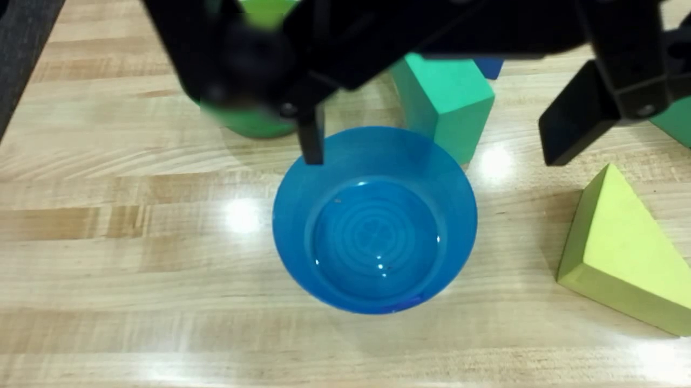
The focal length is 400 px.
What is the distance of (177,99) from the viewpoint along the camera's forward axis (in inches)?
14.02

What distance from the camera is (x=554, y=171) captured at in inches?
11.67

